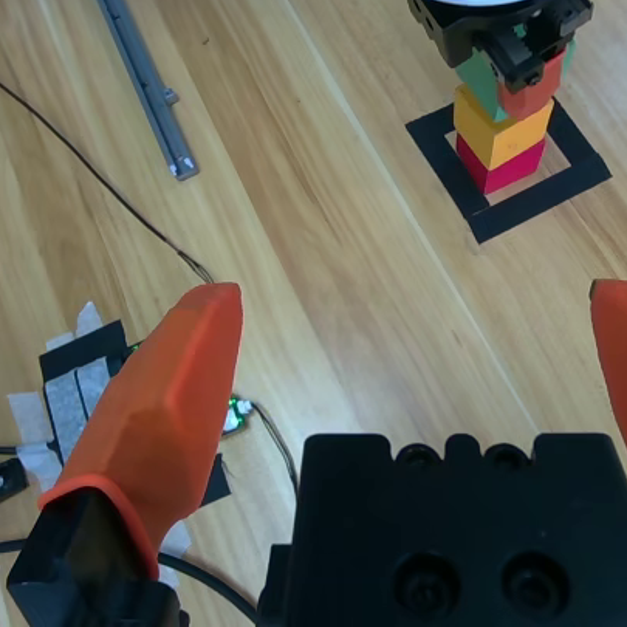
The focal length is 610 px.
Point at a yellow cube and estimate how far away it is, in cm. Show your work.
Location: (497, 143)
Edge pixels: (453, 123), (542, 138)
Size in pixels = √((542 - 453)² + (138 - 123)²) = 90 px
Real size ≈ 5.3 cm
Distance = focal length × real size / size in pixels = 610 × 5.3 / 90 = 35.9 cm
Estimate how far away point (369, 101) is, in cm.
43.2
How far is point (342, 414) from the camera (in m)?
0.365
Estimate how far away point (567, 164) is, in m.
0.408
